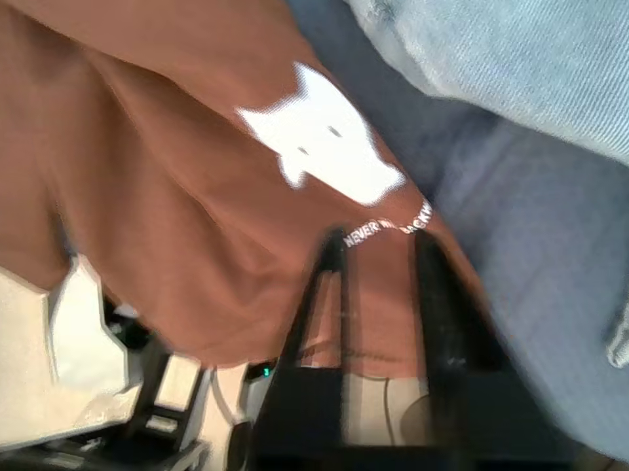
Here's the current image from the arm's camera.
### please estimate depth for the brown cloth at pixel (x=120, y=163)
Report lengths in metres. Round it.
About 0.20 metres.

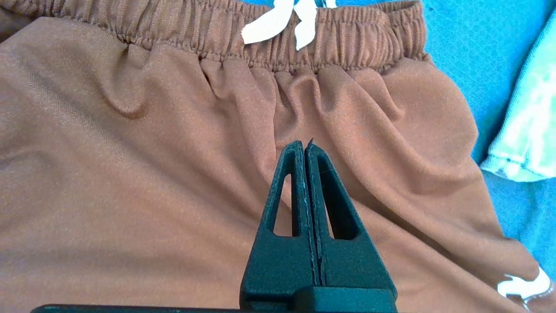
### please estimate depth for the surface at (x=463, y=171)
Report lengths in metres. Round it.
About 0.18 metres.

